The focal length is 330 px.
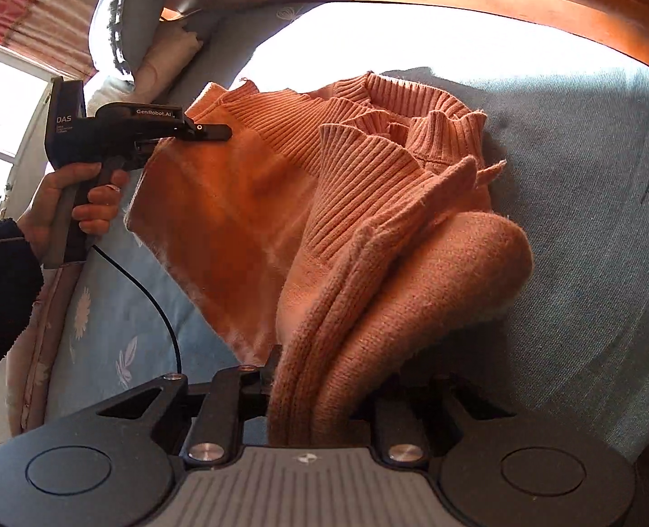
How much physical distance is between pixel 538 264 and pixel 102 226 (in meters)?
0.331

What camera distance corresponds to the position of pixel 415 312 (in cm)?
8.4

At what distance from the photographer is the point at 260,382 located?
3.78 inches

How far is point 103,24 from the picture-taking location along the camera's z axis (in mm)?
531

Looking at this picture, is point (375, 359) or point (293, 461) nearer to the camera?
point (293, 461)

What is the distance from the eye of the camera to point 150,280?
1.640 feet

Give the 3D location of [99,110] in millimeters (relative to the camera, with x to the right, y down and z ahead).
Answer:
(-183, -129, 212)

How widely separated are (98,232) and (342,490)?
0.278 meters

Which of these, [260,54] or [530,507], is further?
[260,54]

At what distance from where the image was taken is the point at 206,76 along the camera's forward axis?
0.613m

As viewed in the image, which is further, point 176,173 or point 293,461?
point 176,173

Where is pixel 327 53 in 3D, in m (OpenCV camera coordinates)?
(0.008, -0.275, 0.381)

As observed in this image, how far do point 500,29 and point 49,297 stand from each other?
124.2 centimetres

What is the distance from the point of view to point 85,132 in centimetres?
20.7

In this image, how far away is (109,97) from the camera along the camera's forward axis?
65.4 cm

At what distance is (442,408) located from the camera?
7.4cm

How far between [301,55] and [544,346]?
1.491 ft
